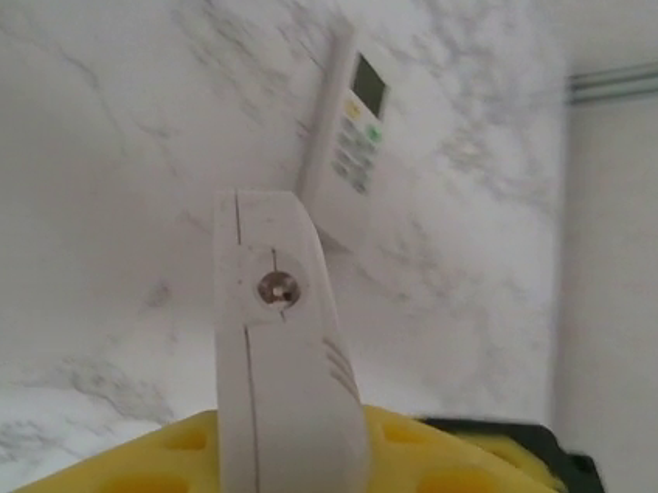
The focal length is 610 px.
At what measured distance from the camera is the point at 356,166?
36.4cm

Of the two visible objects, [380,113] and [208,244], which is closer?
[208,244]

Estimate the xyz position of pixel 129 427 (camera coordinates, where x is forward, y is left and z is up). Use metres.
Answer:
(0.246, 0.083, -0.075)

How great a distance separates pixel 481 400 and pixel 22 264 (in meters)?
0.467

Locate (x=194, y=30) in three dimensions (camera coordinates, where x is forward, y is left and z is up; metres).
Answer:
(0.279, 0.063, 0.101)

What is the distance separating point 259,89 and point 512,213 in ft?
1.342

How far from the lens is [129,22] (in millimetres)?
248

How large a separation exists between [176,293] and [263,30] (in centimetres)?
14.9

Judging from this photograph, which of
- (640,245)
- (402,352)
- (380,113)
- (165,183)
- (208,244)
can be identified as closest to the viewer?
(165,183)

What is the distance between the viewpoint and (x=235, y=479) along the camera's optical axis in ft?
0.197

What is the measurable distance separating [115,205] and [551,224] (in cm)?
64.8

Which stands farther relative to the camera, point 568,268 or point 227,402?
point 568,268

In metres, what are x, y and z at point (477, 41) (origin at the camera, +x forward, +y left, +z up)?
(0.575, -0.136, 0.190)

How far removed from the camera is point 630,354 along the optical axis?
0.776 meters

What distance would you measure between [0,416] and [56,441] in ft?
0.083

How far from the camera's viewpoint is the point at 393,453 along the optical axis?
7.7cm

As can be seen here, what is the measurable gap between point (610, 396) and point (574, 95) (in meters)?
0.413

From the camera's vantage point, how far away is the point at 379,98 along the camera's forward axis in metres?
0.390

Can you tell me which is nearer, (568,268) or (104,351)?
(104,351)

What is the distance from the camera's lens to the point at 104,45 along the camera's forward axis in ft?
0.781

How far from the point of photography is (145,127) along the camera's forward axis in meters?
0.255

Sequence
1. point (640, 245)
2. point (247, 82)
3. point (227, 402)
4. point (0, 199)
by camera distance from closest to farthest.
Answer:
1. point (227, 402)
2. point (0, 199)
3. point (247, 82)
4. point (640, 245)

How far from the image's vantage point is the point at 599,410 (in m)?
0.775
